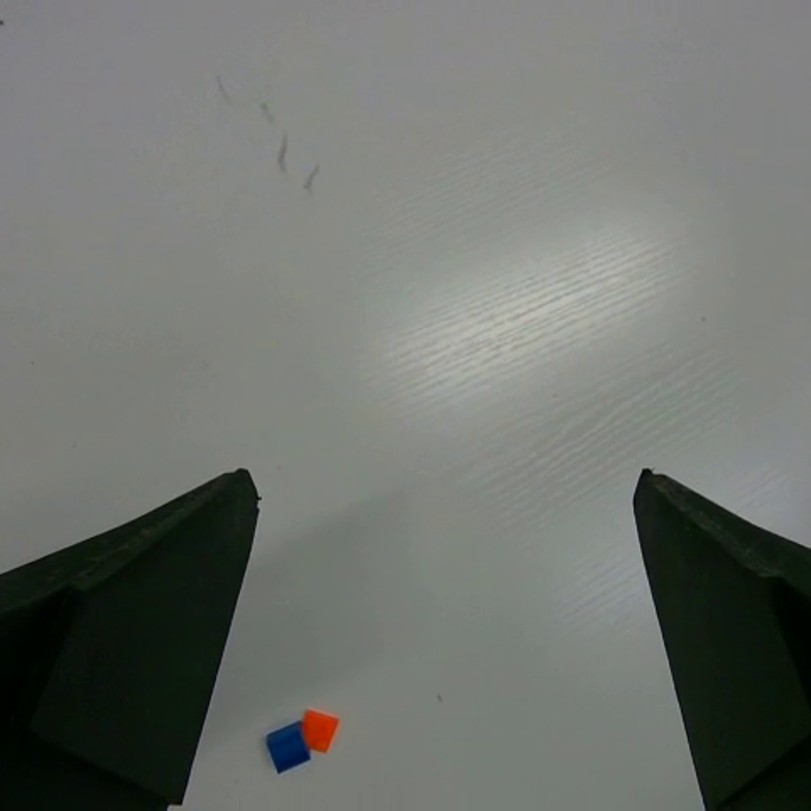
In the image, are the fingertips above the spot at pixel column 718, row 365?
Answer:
No.
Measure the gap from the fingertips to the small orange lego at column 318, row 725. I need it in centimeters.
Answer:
About 21.8 centimeters.
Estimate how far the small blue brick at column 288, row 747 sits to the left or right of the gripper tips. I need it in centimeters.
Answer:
7.8 centimeters to the left.
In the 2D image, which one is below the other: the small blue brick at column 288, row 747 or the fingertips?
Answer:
The small blue brick at column 288, row 747.
